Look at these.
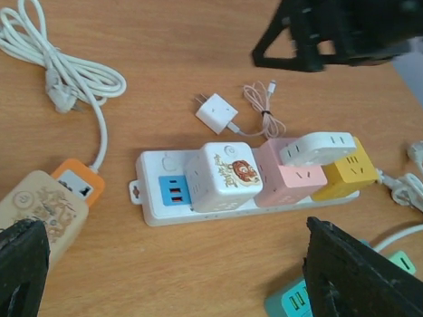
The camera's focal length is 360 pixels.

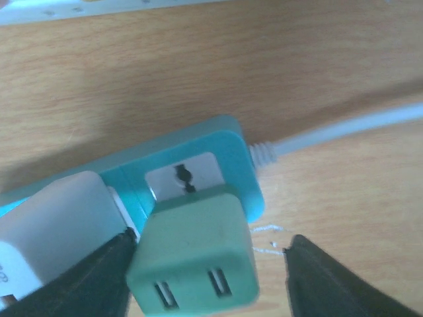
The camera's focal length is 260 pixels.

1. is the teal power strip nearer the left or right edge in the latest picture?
Left
